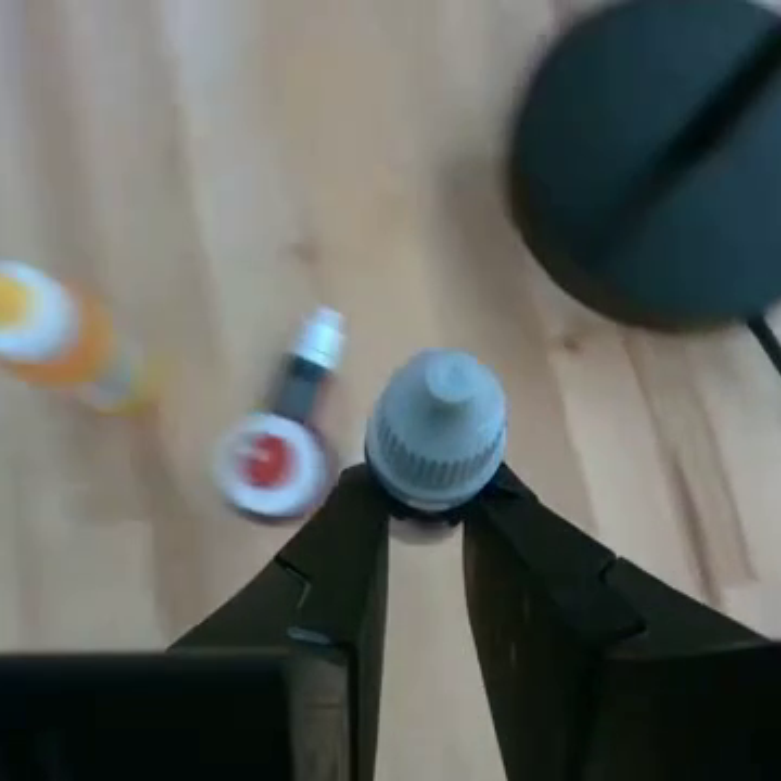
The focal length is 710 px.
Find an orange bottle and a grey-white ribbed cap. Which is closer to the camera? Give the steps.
Orange bottle: pixel (33, 324), depth ≈ 19.9 cm
Grey-white ribbed cap: pixel (439, 424), depth ≈ 8.0 cm
Depths: 8.0 < 19.9
Closer to the camera: grey-white ribbed cap
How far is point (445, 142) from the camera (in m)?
0.317
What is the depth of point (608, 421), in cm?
29.4
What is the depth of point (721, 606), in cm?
28.1
